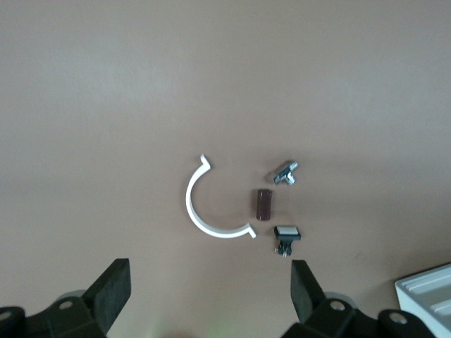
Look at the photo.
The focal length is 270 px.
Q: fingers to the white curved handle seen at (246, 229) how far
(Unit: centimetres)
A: 41.1 cm
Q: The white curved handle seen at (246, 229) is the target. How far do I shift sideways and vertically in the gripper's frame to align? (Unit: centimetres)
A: 5.0 cm to the right and 9.2 cm down
